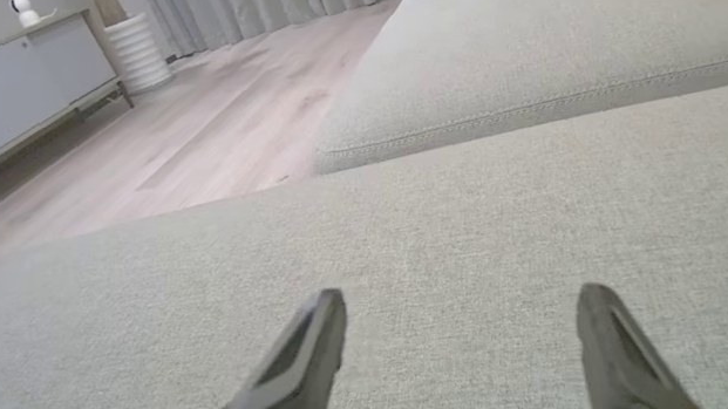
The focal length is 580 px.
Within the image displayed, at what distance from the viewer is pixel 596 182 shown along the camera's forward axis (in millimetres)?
298

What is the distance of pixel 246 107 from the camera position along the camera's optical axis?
2432 mm

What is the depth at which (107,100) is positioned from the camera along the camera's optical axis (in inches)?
134.60

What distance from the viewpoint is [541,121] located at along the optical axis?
1.867 feet

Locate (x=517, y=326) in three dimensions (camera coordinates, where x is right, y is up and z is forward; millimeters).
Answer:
(61, -49, 221)

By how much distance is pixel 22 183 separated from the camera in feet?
8.339

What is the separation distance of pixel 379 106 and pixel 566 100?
206 millimetres

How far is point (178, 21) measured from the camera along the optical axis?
414.6 centimetres

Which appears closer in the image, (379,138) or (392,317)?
(392,317)

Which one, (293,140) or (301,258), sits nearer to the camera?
(301,258)

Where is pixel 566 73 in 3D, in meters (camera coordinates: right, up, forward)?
(0.202, 0.131, 0.566)

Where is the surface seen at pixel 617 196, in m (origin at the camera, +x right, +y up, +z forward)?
(0.127, 0.005, 0.277)

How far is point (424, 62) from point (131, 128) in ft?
7.760

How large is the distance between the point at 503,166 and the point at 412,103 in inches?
11.45

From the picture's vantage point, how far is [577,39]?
602 millimetres

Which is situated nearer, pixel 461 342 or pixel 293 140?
pixel 461 342

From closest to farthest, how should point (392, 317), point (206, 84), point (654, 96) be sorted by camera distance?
point (392, 317)
point (654, 96)
point (206, 84)

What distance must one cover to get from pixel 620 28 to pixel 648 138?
0.311m

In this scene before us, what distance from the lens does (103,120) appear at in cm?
315.5

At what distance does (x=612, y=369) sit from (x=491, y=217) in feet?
0.736

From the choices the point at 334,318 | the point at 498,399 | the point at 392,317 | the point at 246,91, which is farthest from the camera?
the point at 246,91

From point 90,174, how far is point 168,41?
2.152 meters

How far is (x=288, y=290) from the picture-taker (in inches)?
12.00
